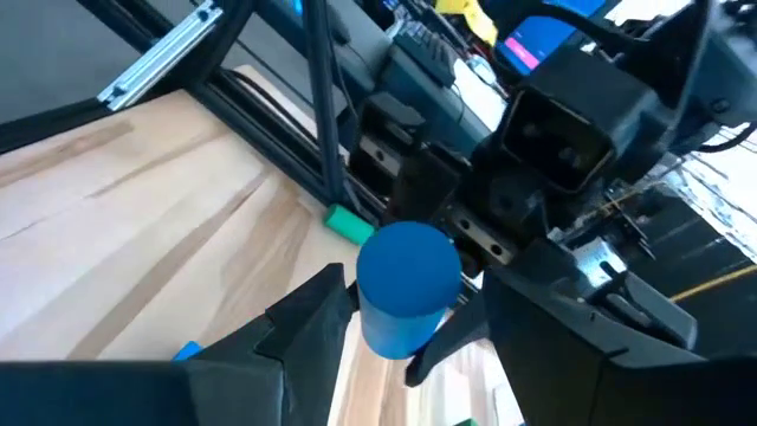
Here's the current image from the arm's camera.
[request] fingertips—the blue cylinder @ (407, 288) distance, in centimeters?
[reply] 0.5 centimeters
